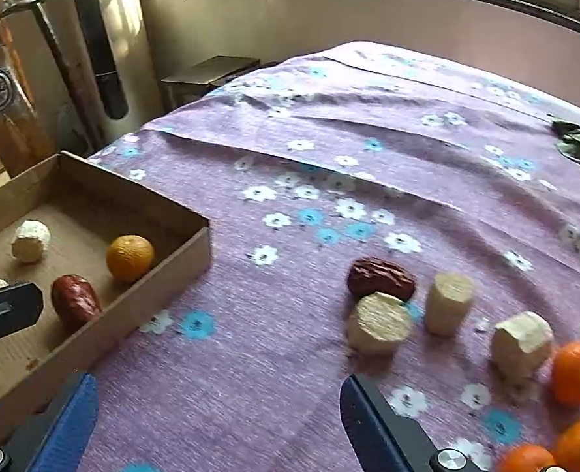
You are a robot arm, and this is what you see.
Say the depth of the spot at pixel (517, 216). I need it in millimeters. 311 millimeters
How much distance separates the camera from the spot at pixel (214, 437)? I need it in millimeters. 181 millimeters
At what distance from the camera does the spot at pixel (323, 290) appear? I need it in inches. 10.2 inches
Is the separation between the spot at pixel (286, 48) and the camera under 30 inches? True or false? false
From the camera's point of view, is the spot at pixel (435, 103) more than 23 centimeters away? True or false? true
